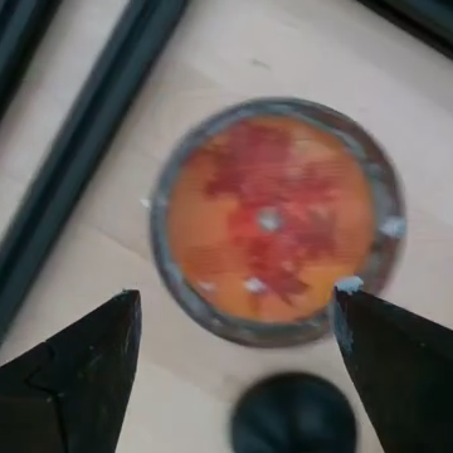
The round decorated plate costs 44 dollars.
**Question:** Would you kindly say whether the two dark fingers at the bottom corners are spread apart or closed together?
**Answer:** The two fingers are spread apart.

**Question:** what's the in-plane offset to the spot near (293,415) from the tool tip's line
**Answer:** 4.1cm right; 11.0cm down.

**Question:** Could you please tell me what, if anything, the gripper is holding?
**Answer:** The gripper is not holding anything, though its right fingertip is close to the rim of the round orange and red object.

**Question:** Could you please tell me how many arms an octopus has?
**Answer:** An octopus has eight arms.

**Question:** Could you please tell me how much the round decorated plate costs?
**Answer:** 44 dollars

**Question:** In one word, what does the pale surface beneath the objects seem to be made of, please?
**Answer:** Wood

